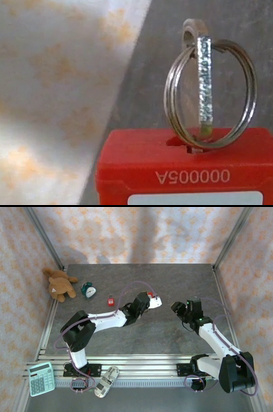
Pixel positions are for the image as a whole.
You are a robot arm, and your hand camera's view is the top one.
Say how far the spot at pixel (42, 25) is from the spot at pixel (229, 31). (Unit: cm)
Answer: 24.3 centimetres
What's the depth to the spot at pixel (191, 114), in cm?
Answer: 7.4 centimetres
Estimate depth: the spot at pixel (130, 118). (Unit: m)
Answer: 0.465 metres
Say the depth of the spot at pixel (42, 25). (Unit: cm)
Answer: 46.3 centimetres
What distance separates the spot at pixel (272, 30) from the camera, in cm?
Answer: 28.2 centimetres
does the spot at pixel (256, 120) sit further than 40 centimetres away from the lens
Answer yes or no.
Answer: no
